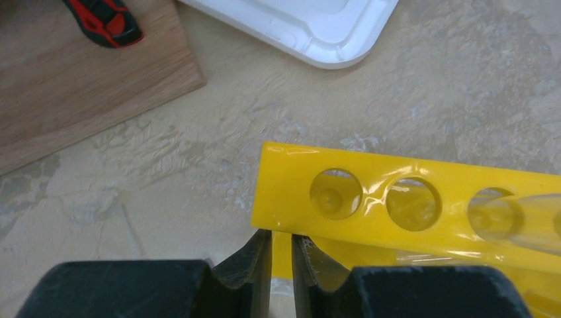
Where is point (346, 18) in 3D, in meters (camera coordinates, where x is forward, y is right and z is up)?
(0.218, 0.046, 0.109)

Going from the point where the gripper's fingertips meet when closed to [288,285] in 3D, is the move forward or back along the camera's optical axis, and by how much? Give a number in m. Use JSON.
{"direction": "forward", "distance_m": 0.056}

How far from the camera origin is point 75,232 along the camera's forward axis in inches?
8.97

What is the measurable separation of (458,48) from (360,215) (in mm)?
179

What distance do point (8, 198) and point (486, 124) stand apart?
0.39 m

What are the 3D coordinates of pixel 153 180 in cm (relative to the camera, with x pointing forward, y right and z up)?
(22.8, -10.6, -1.4)

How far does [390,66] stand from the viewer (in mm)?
222

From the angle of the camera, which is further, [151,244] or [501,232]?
[151,244]

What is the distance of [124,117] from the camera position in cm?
23.4

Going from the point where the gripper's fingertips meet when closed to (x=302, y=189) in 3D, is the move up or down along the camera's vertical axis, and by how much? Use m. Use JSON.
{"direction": "up", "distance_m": 0.024}

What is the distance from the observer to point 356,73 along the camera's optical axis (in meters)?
0.22

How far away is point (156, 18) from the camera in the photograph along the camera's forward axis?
239 mm

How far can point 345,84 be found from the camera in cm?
22.4

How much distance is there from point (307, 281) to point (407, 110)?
17.9 centimetres

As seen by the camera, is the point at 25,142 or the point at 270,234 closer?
the point at 270,234

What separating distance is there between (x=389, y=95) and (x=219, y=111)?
13.4 cm

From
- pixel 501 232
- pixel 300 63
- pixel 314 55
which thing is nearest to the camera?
pixel 501 232

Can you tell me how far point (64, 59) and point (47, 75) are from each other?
19mm

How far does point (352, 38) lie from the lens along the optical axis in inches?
8.38

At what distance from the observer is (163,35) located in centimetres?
23.5

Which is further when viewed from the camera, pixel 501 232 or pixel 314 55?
pixel 314 55

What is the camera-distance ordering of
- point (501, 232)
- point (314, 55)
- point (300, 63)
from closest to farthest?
point (501, 232), point (314, 55), point (300, 63)

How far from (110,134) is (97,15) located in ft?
0.31

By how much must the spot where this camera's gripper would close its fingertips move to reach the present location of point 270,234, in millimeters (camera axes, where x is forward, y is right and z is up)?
(-22, -4, 5)

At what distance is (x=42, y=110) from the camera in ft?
0.78

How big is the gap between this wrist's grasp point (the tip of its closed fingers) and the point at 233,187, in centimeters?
8.4

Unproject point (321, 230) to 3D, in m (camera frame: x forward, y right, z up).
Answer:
(0.120, 0.015, -0.029)
